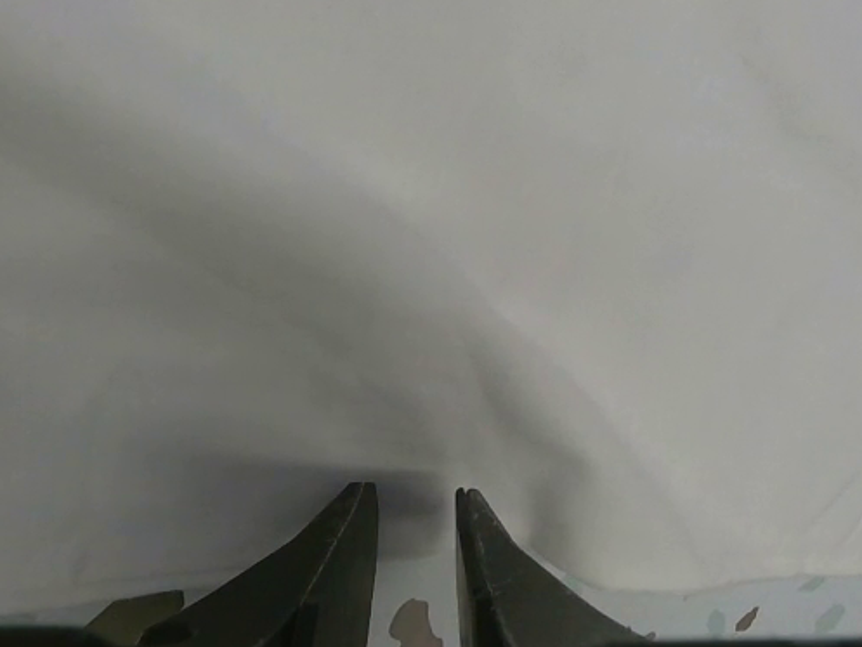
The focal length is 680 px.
The forward distance from the fingertips along the approach axis to the cream t-shirt seen at (441, 193) is 45 millimetres.
